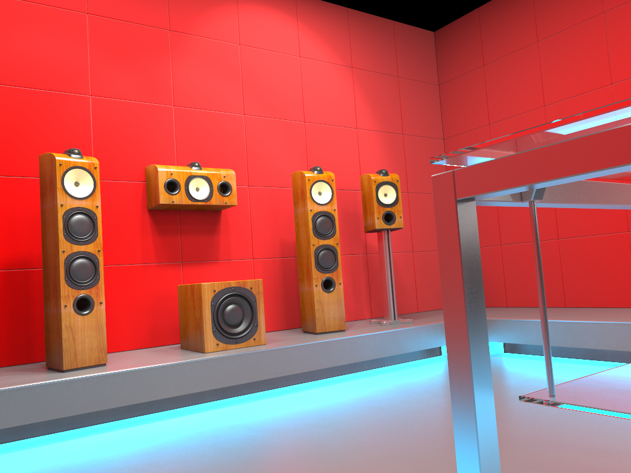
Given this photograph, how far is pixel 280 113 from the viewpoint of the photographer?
3939 mm

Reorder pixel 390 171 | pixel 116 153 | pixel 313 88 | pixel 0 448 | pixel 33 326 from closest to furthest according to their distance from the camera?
pixel 0 448, pixel 33 326, pixel 116 153, pixel 313 88, pixel 390 171

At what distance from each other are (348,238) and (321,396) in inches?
64.8

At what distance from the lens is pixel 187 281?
342 cm

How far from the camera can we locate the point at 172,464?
1851 millimetres

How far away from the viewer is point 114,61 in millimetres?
3303

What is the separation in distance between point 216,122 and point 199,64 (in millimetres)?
394

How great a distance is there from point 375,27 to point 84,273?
3.20m

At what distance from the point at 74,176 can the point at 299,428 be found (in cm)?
156

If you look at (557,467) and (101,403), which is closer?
(557,467)

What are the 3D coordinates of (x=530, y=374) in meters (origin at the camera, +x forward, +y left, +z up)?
(2.92, -1.15, -0.74)

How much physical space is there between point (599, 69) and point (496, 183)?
3958 millimetres

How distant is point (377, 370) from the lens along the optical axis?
337cm

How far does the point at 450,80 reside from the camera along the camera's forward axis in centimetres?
483

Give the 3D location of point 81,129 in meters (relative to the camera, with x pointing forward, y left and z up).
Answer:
(3.15, 1.35, 0.62)

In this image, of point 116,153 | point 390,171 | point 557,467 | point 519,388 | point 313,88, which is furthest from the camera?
point 390,171

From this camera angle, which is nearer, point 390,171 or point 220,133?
point 220,133

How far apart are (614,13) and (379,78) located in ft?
5.63

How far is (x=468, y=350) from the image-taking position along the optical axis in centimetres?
43

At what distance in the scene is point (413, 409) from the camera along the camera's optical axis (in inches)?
92.7

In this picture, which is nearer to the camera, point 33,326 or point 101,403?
point 101,403

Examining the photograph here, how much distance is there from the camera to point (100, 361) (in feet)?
8.46

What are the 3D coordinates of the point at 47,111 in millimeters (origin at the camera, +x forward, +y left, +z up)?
(3061, 1500, 699)
